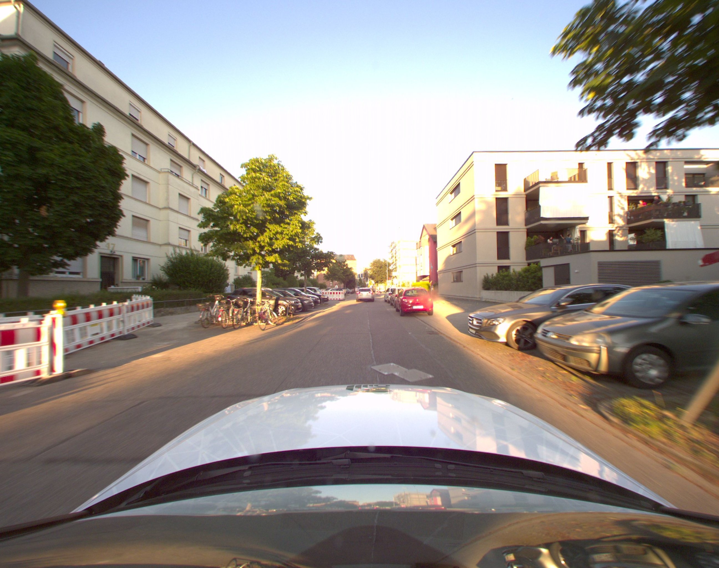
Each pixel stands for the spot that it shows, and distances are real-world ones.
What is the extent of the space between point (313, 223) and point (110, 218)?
8.24 m

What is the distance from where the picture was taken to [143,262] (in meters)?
21.2

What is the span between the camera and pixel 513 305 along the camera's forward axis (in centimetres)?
701

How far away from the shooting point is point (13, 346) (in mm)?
4527

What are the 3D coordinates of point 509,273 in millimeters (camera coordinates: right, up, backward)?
(10060, 628, -18641)

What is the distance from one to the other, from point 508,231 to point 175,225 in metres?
28.6

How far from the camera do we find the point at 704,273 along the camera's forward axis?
38.0 feet

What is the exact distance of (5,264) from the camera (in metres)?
10.2

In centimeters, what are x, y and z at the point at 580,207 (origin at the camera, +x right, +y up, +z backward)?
(1683, 572, -2090)

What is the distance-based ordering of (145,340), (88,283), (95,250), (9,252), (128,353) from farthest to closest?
1. (88,283)
2. (95,250)
3. (9,252)
4. (145,340)
5. (128,353)

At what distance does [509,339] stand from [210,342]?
8.30m

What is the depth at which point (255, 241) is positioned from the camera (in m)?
13.7

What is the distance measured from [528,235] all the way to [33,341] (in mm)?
27268

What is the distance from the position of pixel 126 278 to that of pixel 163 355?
17.2 m

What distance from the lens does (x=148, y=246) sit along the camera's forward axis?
21.1 m

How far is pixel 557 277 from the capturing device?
44.4ft

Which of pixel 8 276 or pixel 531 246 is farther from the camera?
pixel 531 246

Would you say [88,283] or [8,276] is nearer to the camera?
[8,276]

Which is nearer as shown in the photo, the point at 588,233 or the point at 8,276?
the point at 8,276

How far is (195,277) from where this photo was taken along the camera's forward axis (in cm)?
2056

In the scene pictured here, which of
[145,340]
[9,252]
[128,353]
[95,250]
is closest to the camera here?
[128,353]

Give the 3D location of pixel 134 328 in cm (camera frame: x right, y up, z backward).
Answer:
(-763, -150, -894)

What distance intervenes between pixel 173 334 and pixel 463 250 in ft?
77.1
